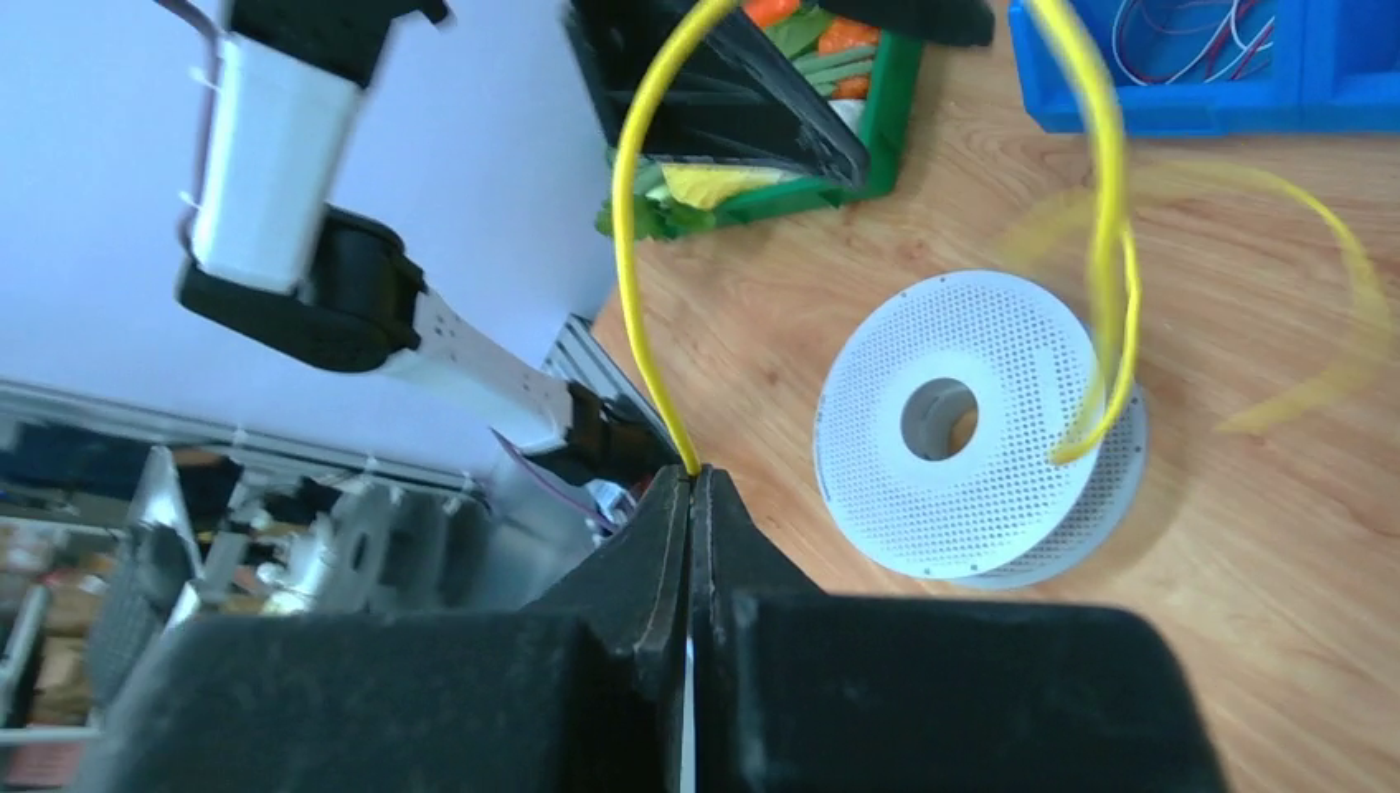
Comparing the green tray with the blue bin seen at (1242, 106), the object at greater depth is the green tray.
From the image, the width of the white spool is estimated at 18.9 cm.
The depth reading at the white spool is 40.9 cm.
